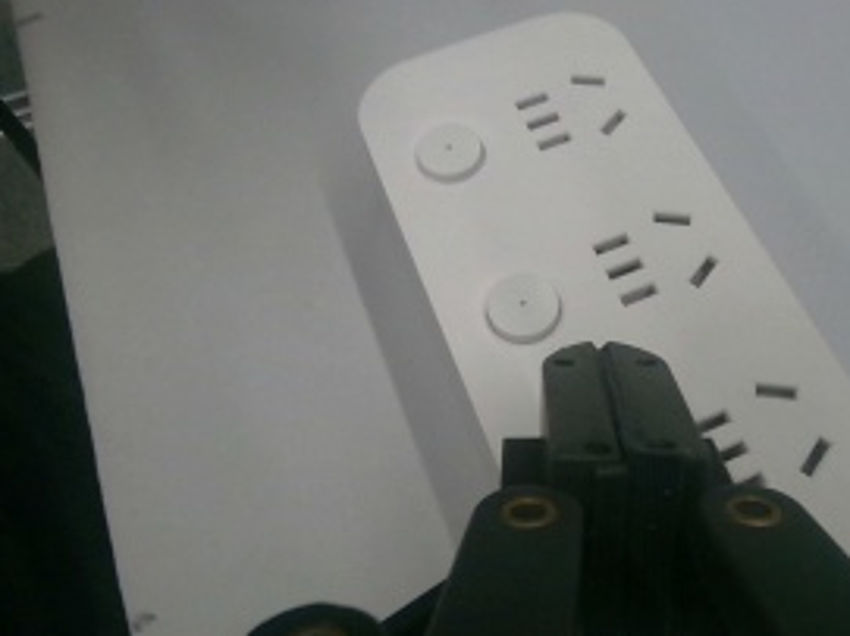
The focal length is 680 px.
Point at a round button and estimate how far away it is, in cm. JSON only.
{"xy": [525, 308], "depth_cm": 13.4}
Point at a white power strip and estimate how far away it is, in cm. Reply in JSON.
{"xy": [578, 236], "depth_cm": 14.2}
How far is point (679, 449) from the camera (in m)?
0.072
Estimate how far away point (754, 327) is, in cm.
13.3
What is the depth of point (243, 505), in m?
0.154
